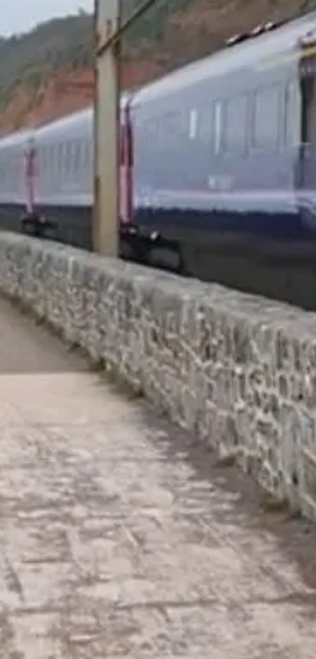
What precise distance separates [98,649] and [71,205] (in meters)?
31.0

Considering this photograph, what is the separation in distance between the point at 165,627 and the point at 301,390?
6.81 feet

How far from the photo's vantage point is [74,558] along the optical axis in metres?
8.52

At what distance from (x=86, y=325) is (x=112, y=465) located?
754 centimetres

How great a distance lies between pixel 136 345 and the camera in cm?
1501

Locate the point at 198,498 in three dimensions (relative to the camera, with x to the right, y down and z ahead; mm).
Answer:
(197, 826, 9967)

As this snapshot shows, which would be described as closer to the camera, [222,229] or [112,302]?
[112,302]

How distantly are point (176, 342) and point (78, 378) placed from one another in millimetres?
3778

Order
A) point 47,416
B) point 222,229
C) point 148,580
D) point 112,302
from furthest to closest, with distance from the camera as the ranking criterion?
point 222,229 → point 112,302 → point 47,416 → point 148,580

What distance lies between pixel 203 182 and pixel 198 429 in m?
11.6

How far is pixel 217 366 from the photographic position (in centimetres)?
1126

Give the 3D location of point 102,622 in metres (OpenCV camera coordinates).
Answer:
(-0.20, 1.06, 7.37)

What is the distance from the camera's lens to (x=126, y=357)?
15.6 m

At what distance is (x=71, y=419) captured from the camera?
13356 millimetres

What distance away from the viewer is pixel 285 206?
18311mm

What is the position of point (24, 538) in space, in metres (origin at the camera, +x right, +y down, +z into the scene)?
(-0.59, 0.92, 9.02)

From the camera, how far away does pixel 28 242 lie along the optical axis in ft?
88.1

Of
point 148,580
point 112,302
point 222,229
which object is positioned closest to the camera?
point 148,580

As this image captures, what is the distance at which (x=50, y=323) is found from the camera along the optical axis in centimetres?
2237

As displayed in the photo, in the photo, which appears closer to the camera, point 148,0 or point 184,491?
point 184,491

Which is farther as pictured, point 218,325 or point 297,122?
point 297,122

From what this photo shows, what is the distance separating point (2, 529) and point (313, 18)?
979 cm

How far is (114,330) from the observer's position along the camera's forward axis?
1638 cm
